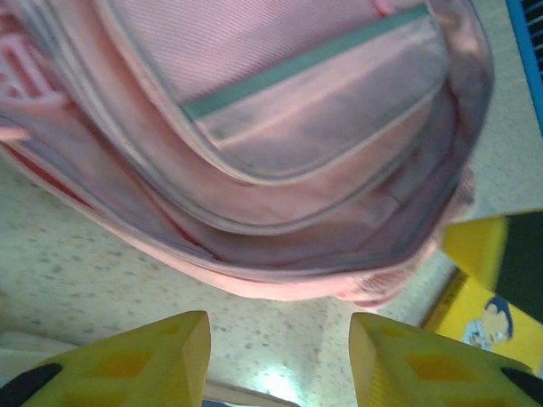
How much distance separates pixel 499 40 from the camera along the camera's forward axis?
0.435 meters

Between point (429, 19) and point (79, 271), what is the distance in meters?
0.264

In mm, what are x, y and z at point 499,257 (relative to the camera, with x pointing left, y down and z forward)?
(-103, 24, 154)

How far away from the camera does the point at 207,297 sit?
0.208 m

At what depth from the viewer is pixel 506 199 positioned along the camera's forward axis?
39.4 cm

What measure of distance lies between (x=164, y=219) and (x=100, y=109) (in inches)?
2.11

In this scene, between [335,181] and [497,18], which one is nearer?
[335,181]

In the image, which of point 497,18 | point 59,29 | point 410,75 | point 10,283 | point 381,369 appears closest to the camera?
point 381,369

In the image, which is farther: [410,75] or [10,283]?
[410,75]

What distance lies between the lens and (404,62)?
0.212 metres

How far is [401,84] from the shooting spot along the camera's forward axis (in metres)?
0.208

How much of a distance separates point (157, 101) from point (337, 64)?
101 mm

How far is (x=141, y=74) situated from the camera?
13.9 centimetres

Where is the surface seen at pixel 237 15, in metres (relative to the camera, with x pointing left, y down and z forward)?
(0.016, -0.087, 0.160)

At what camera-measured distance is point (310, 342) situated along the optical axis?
0.241 metres

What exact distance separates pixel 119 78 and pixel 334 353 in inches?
8.69

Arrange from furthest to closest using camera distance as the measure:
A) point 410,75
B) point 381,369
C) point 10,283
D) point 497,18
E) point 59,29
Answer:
point 497,18, point 410,75, point 10,283, point 59,29, point 381,369

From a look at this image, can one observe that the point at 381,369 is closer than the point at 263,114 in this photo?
Yes

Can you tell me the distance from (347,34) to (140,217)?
0.488 feet

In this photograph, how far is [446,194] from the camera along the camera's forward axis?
211 mm

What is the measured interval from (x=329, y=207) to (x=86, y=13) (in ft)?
0.476

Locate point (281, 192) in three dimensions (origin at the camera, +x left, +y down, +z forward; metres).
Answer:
(-0.006, -0.006, 0.185)

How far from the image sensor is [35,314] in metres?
0.165
